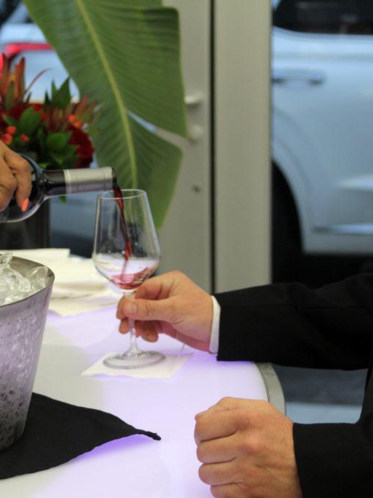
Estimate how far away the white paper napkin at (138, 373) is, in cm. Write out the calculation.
Edges: (87, 369), (182, 366)
True size ≈ 10.2 cm
Size in pixels = √((182 - 87)² + (369 - 366)²) = 95 px
Focal length ≈ 1760 px
Distance from the camera = focal length × true size / size in pixels = 1760 × 10.2 / 95 = 189.0 cm
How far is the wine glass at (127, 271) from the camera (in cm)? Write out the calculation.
Edges: (123, 189), (130, 369)
True size ≈ 19.7 cm
Size in pixels = √((130 - 123)² + (369 - 189)²) = 180 px
Distance from the camera = focal length × true size / size in pixels = 1760 × 19.7 / 180 = 192.6 cm
